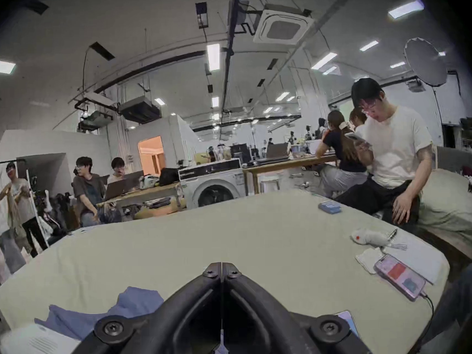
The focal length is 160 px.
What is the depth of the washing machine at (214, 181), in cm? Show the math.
Real span ≈ 58.4 cm
Endpoints: (182, 189), (243, 175)
Span in the image = √((243 - 182)² + (189 - 175)²) = 63 px
Depth = focal length × real span / span in the image = 160 × 58.4 / 63 = 148.3 cm
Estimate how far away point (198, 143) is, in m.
8.043
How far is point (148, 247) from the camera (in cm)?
61.9
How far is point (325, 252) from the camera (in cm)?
36.9
